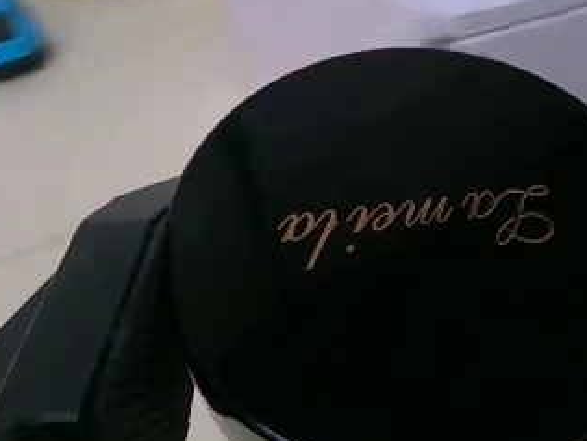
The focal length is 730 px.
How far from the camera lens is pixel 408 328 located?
0.067 meters

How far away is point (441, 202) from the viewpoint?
0.240 ft

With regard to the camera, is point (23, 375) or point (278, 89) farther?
point (278, 89)

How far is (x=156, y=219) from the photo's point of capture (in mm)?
77

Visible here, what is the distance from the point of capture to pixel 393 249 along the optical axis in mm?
71

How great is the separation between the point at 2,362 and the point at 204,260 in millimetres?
20

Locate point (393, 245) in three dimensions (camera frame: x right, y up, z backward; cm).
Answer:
(1.0, -0.2, -7.1)

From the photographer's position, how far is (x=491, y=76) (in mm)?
82

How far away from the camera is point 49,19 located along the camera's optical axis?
45.6cm

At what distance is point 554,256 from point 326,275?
0.022 meters

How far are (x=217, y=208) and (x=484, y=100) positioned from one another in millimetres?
32

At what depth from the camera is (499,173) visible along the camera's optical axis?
7.5 cm

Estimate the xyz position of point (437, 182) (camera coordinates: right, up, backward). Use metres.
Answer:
(0.015, 0.004, -0.074)

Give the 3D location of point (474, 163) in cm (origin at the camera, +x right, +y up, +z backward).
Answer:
(1.9, 0.6, -7.5)

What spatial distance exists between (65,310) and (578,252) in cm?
4.7

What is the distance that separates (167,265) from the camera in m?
0.075

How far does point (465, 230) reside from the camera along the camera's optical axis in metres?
0.071
